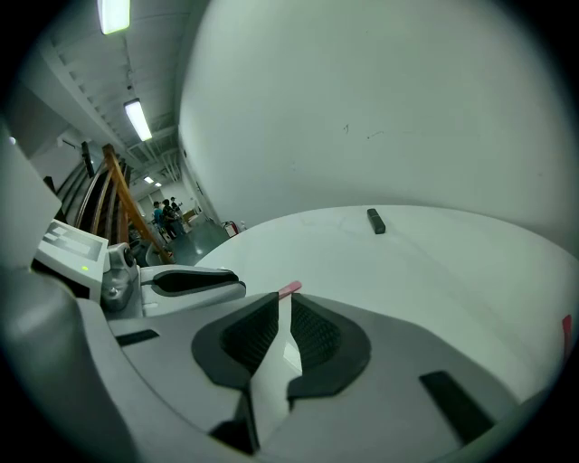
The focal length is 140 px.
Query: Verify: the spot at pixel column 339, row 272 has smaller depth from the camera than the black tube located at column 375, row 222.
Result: yes
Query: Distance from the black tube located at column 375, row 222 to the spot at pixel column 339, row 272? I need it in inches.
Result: It's about 5.3 inches.
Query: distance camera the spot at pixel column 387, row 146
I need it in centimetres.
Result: The spot at pixel column 387, row 146 sits about 26.4 centimetres away.
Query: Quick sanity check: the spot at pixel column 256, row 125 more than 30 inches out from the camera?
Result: no
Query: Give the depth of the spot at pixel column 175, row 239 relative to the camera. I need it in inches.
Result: Roughly 129.0 inches from the viewpoint.
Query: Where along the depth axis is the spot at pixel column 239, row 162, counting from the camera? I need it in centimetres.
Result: About 82.2 centimetres from the camera.
